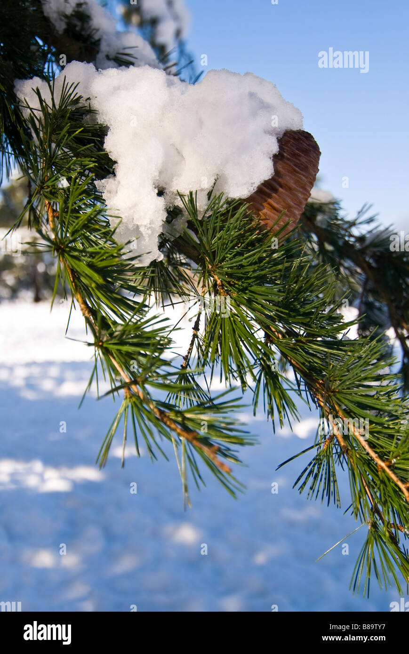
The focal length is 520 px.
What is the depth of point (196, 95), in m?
0.242
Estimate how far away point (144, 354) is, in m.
0.192
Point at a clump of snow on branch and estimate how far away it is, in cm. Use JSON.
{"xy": [177, 138], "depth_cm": 23.8}
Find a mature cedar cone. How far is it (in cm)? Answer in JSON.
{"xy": [282, 186], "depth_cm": 23.5}
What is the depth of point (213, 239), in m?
0.227
